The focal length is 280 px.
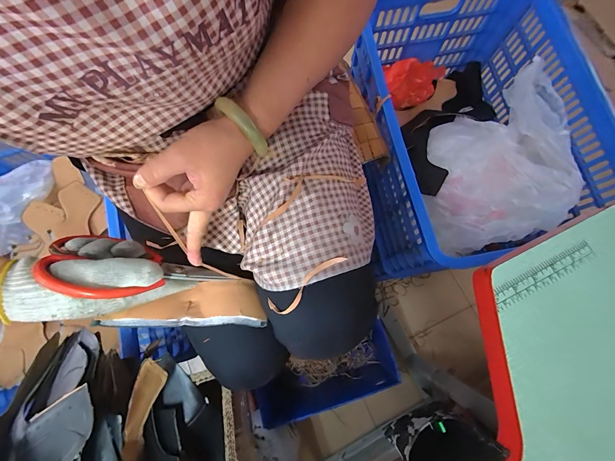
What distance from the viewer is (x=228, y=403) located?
381mm

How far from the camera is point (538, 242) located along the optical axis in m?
0.32

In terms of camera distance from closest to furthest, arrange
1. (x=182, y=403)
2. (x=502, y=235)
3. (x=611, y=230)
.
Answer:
(x=611, y=230) < (x=182, y=403) < (x=502, y=235)

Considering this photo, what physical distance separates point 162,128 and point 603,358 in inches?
24.45

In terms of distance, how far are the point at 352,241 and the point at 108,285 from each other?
0.24m

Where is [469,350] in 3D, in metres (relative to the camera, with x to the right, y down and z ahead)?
(0.581, 0.430, 0.994)

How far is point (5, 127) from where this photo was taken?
191 mm

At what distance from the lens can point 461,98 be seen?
82.1 centimetres

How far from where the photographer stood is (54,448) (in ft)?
0.84

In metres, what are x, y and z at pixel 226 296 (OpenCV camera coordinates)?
(-0.099, 0.081, 0.340)

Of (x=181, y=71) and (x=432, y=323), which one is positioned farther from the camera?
(x=432, y=323)

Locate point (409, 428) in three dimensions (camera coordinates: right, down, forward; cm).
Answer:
(13.2, 25.6, 35.8)

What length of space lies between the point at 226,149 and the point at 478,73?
863 mm

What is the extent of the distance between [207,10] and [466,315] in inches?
45.06

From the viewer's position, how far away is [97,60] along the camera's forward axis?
173 millimetres

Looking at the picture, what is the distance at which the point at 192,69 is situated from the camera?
0.21 m

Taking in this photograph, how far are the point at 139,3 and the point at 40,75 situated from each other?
76 mm

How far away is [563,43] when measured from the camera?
0.59 metres

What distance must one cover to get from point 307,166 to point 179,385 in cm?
34.7

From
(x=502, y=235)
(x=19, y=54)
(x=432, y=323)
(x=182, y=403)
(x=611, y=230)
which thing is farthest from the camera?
(x=432, y=323)

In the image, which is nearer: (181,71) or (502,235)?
(181,71)

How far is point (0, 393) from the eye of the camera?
577 millimetres

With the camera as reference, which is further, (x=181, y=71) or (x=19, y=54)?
(x=181, y=71)
